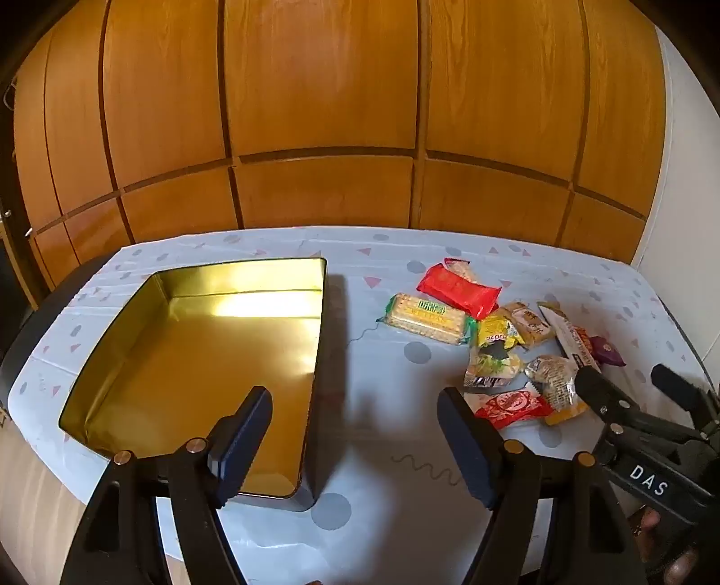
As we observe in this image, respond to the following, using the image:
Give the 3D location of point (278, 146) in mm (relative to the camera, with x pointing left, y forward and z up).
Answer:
(150, 460, 332)

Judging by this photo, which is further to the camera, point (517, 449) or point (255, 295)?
point (255, 295)

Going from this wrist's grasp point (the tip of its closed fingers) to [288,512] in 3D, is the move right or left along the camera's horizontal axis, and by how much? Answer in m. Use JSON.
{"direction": "left", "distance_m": 0.050}

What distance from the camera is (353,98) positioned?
394mm

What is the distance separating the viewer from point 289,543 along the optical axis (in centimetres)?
14.7

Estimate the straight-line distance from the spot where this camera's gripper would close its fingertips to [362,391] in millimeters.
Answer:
131

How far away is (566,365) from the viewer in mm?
230

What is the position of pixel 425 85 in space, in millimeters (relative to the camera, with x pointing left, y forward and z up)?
(-131, 366, 419)

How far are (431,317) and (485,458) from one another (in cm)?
25.1

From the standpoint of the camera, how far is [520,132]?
1.299ft

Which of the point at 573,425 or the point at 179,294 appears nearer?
the point at 573,425

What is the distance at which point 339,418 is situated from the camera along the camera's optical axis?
0.233 meters

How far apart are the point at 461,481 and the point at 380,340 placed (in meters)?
0.172

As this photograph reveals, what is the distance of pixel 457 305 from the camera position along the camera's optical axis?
0.333m

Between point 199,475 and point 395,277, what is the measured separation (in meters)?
0.370

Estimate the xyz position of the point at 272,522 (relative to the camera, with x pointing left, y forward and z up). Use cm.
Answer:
(6.2, 15.9, -15.7)

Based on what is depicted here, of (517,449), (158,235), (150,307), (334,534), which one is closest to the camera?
(517,449)

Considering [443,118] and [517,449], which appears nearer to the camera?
[517,449]

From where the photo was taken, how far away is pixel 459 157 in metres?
0.460

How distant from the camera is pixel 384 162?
47.8 cm

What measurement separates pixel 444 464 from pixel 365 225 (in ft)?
1.604

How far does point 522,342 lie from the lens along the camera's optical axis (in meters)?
0.285

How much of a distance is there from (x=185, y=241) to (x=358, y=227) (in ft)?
1.296

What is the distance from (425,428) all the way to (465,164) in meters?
0.497

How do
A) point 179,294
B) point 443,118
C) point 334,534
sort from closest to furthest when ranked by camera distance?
1. point 334,534
2. point 179,294
3. point 443,118

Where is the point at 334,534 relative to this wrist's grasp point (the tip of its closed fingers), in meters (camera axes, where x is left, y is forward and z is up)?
(0.014, 0.025, -0.126)

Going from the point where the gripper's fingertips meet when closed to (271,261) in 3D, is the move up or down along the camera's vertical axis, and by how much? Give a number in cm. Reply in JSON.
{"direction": "up", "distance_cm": 10.3}
